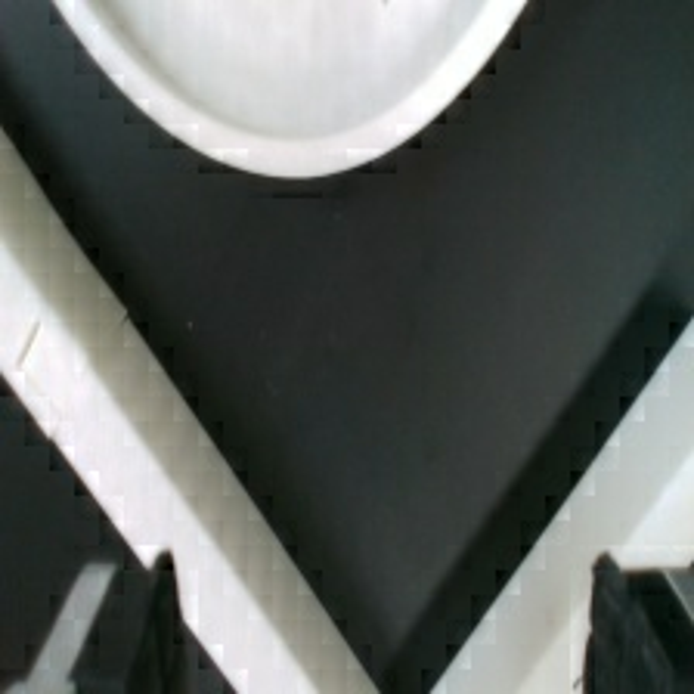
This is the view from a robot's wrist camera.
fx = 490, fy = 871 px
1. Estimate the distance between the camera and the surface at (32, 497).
187 mm
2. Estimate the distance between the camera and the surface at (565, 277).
173 mm
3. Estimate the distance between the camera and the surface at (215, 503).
172 mm
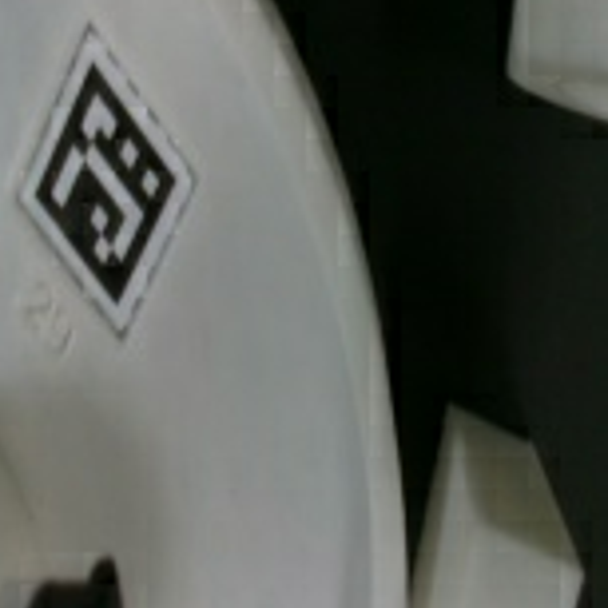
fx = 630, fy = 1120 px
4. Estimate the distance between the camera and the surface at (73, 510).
140 mm
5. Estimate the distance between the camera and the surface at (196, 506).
139 mm
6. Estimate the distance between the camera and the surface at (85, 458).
138 mm
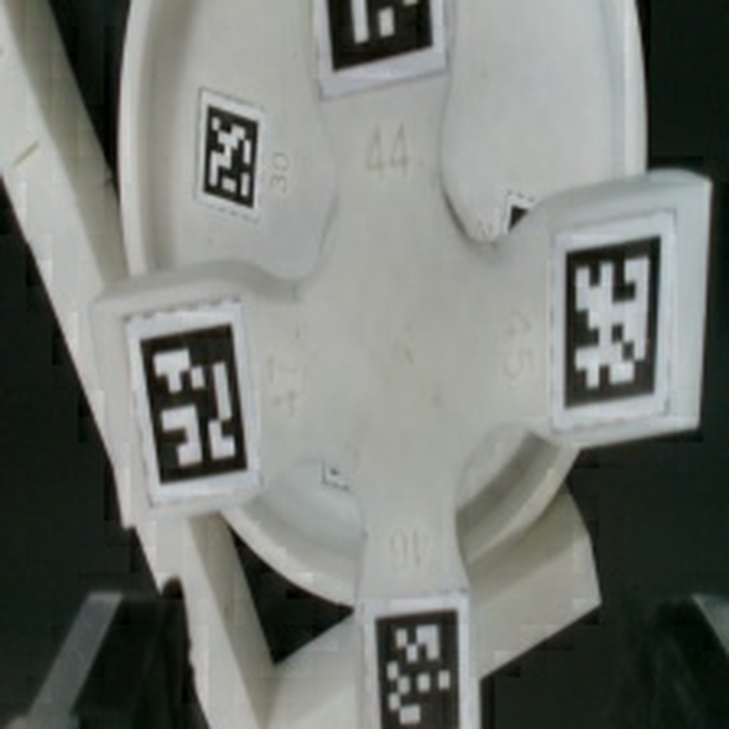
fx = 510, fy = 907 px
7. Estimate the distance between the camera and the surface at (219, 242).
214 mm
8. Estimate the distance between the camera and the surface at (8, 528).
240 mm
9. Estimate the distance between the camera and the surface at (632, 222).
106 mm
